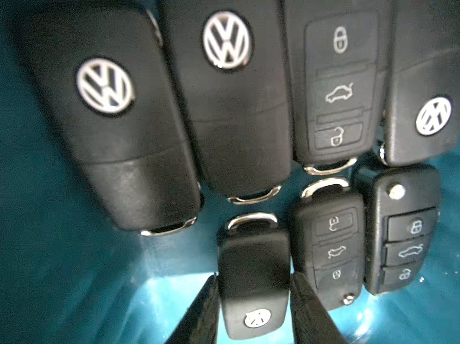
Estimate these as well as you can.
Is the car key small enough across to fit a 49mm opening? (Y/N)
Y

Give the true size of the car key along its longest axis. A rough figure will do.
57mm

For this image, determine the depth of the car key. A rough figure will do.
87mm

